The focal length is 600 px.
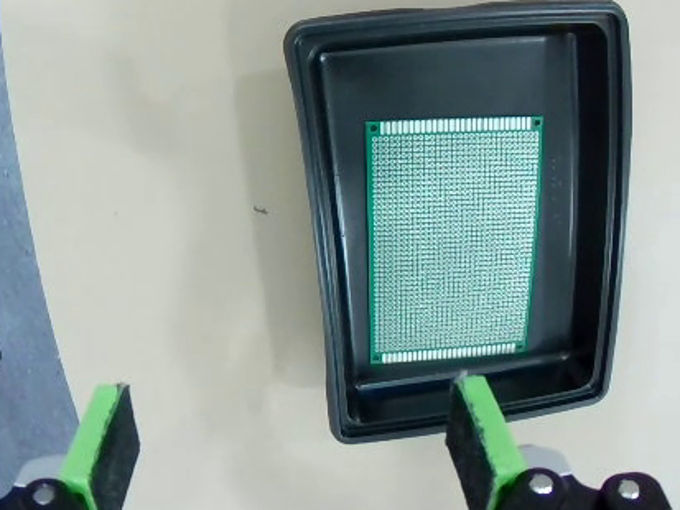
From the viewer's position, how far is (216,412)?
0.990ft

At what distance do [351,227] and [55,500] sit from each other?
0.610 ft

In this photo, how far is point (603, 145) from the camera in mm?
235

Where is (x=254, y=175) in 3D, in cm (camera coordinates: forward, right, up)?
(25.4, -3.7, 3.5)

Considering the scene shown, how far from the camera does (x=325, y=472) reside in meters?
0.32

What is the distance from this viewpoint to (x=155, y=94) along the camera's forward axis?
0.24 m

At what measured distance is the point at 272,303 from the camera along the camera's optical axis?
0.913 ft

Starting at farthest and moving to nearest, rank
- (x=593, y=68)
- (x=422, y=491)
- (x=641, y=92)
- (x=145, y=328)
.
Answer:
(x=422, y=491) → (x=145, y=328) → (x=641, y=92) → (x=593, y=68)

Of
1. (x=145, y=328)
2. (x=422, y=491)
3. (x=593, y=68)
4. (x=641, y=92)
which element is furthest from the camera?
(x=422, y=491)

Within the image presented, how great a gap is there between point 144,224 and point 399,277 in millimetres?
120

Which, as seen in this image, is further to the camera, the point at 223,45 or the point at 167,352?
the point at 167,352

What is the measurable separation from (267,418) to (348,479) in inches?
2.50

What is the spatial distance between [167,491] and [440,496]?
0.16m

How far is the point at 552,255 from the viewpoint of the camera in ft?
0.90

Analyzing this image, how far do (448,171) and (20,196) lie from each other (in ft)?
3.65

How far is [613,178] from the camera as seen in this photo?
0.770 ft

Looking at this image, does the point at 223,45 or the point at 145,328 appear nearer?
the point at 223,45

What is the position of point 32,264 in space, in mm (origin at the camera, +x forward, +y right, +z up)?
(1167, -664, -28)

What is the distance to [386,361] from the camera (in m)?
0.29

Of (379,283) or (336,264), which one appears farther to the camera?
(379,283)

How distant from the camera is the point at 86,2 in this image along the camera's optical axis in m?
0.22

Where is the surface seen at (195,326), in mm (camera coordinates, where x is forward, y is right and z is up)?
(281, -70, -35)

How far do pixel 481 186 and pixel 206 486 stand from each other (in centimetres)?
22.6
